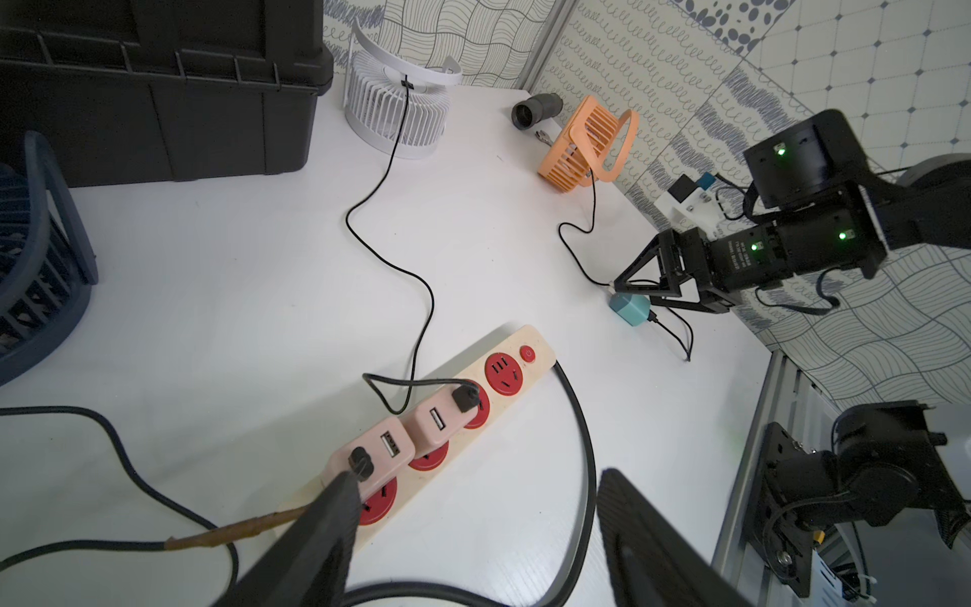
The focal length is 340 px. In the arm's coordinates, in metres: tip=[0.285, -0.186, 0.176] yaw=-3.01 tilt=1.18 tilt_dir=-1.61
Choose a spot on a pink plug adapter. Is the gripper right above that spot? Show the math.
Pink plug adapter: pixel (440, 416)
Spot straight below the gripper: (375, 544)
Error right in the picture ≈ 0.013 m
Error up in the picture ≈ 0.053 m
Picture right, in the arm's axes = (cos(yaw), sin(yaw)) = (cos(-3.01), sin(-3.01)) = (-0.991, -0.131)
Picture up, in the arm's axes = (-sin(yaw), cos(yaw)) = (0.131, -0.991)
Move = error right × picture right + error up × picture up = 0.013 × (-0.991, -0.131) + 0.053 × (0.131, -0.991) = (-0.006, -0.054) m
New position = tip + move = (0.285, -0.186) + (-0.006, -0.054) = (0.279, -0.240) m
Distance to move = √((-0.006)² + (-0.054)²) = 0.054 m
Lined up (within 0.02 m)? 0.054 ≥ 0.02, so no
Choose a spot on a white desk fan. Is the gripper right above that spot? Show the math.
White desk fan: pixel (376, 70)
Spot straight below the gripper: (375, 544)
Error right in the picture ≈ -0.092 m
Error up in the picture ≈ 0.412 m
Picture right, in the arm's axes = (cos(yaw), sin(yaw)) = (cos(-3.01), sin(-3.01)) = (-0.991, -0.131)
Picture up, in the arm's axes = (-sin(yaw), cos(yaw)) = (0.131, -0.991)
Move = error right × picture right + error up × picture up = -0.092 × (-0.991, -0.131) + 0.412 × (0.131, -0.991) = (0.145, -0.396) m
New position = tip + move = (0.285, -0.186) + (0.145, -0.396) = (0.430, -0.582) m
Distance to move = √(0.145² + (-0.396)²) = 0.422 m
Lined up (within 0.02 m)? 0.422 ≥ 0.02, so no
